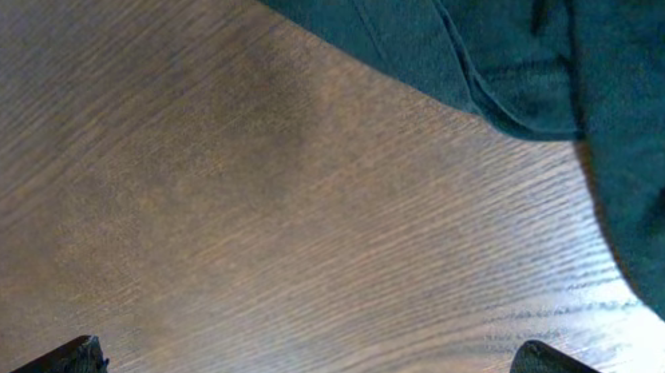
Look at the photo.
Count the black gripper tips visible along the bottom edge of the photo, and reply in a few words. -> Two gripper tips
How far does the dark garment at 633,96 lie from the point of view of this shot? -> 0.156 metres
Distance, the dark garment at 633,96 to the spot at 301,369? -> 0.180 metres
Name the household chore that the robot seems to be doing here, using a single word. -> Folding
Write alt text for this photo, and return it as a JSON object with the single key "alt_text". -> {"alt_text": "Dark teal fabric lying on a brown wood-grain surface, with black gripper tips at the bottom corners"}
